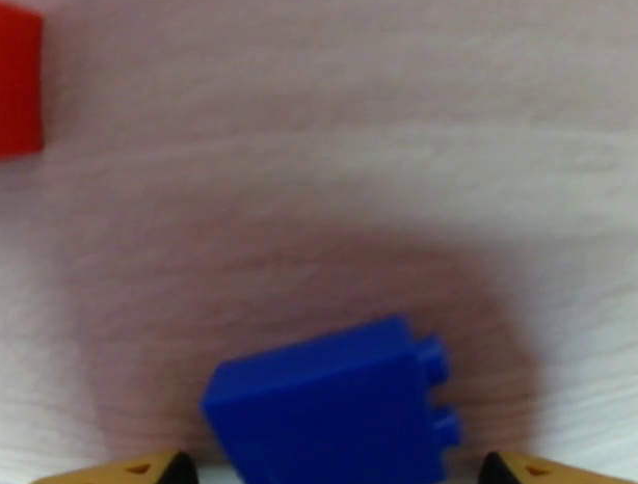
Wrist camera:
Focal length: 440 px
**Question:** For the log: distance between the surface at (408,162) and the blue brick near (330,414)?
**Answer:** approximately 0.045 m

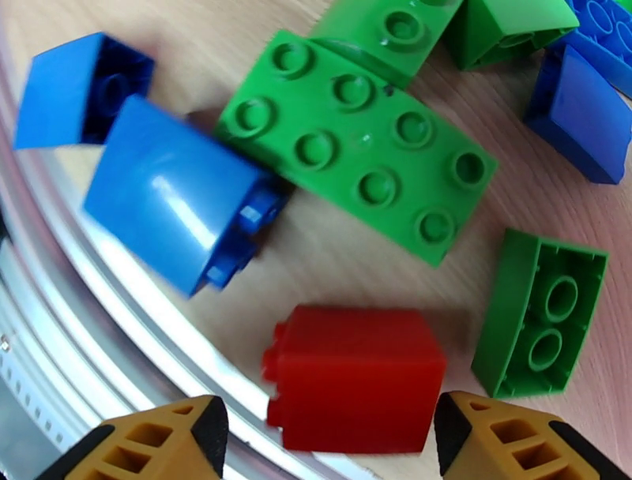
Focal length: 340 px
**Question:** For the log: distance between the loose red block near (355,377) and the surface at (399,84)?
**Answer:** approximately 0.066 m

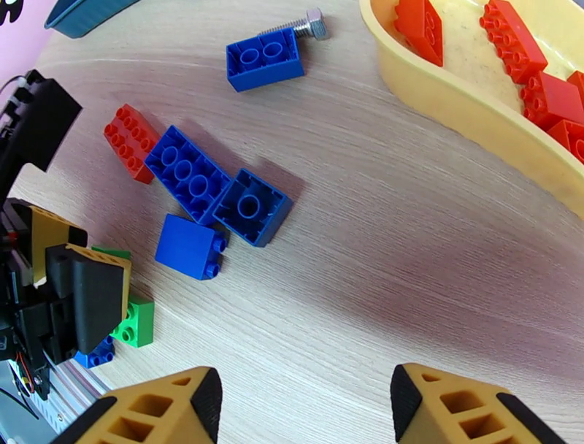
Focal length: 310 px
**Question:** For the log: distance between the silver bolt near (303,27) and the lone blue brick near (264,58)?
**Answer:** approximately 0.037 m

